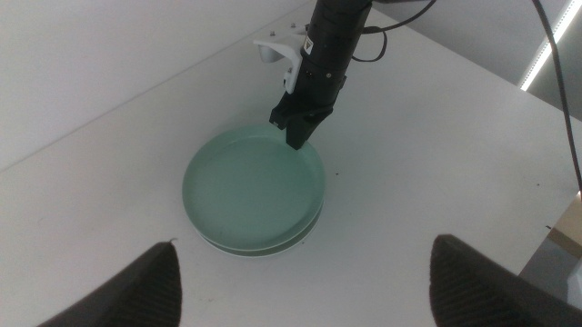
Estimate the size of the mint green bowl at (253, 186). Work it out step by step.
Physical size ~ 19.1 cm
Opposite edges: (183, 190), (323, 190)
Apparent size = 323 - 183 = 140 px
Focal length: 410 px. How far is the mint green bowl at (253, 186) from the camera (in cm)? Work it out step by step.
Depth = focal length * physical size / apparent size = 410 * 19.1 / 140 = 55.9 cm
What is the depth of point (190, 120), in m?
0.661
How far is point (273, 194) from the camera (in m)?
0.574
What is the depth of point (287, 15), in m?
0.822
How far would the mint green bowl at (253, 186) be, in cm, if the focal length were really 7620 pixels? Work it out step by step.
Depth = focal length * physical size / apparent size = 7620 * 19.1 / 140 = 1039.6 cm
